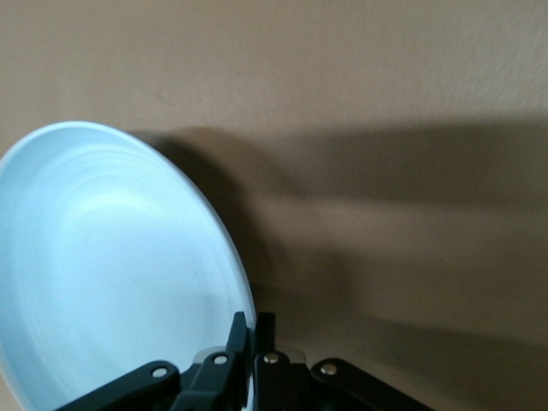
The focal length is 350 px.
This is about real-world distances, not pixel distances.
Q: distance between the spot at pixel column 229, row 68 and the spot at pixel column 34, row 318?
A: 216 mm
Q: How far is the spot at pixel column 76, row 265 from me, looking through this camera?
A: 231 mm
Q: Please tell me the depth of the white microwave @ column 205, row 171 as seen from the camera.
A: Not visible
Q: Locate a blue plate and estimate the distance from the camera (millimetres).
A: column 105, row 275, 223 mm
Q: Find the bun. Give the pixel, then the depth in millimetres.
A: Bun not visible
